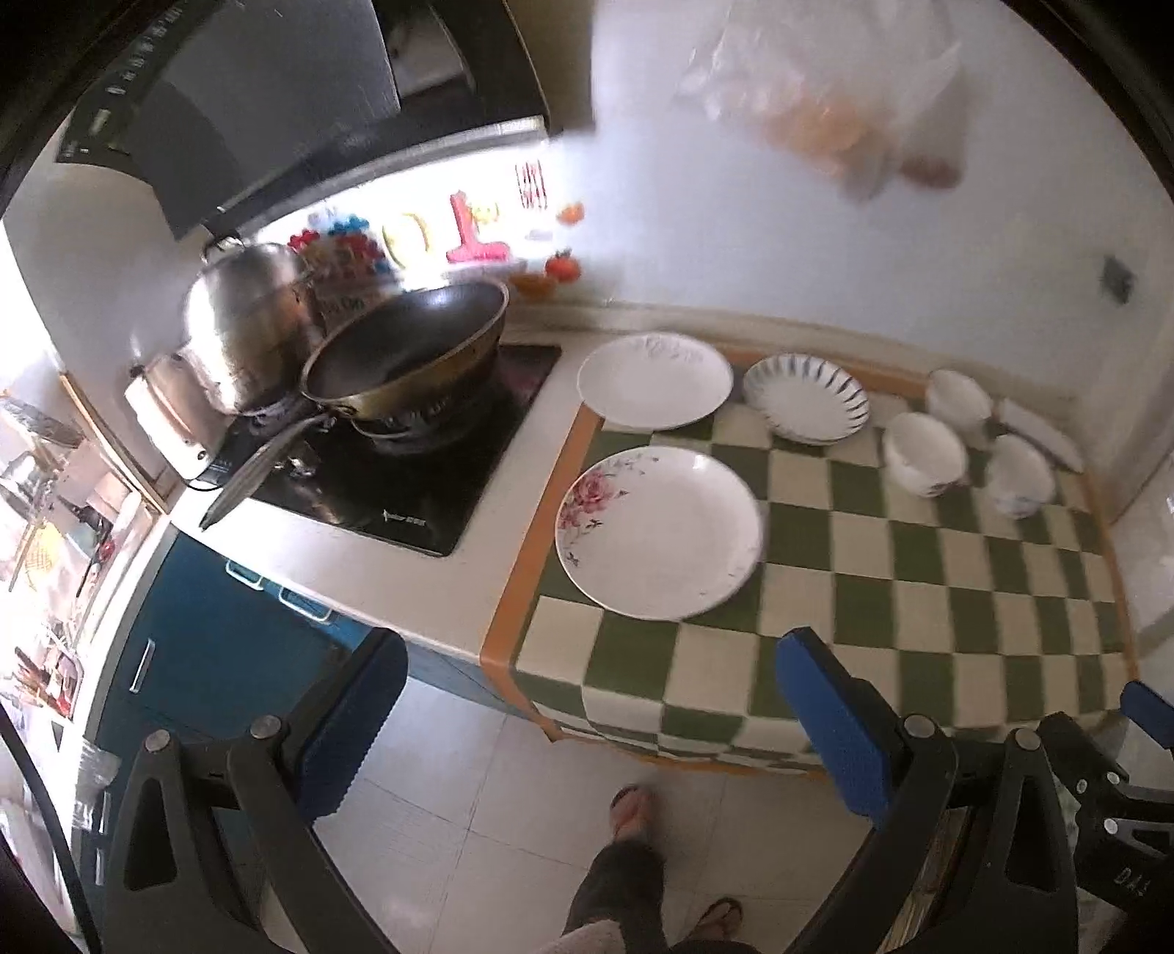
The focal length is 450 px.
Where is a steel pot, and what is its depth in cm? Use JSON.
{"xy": [245, 323], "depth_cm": 51.1}
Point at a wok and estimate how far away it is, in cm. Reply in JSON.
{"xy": [403, 352], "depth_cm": 62.7}
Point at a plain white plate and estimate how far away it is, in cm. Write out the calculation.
Position in the image: (654, 380)
Opposite edges: (577, 392), (731, 371)
Size in pixels = √((731 - 577)² + (392 - 371)²) = 155 px
Real size ≈ 21.1 cm
Depth = focal length · real size / size in pixels = 450 · 21.1 / 155 = 61.3 cm
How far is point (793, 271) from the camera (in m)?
0.546
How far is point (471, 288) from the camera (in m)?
0.596
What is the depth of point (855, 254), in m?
0.485
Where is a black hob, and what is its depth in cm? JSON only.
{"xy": [412, 470], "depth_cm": 56.5}
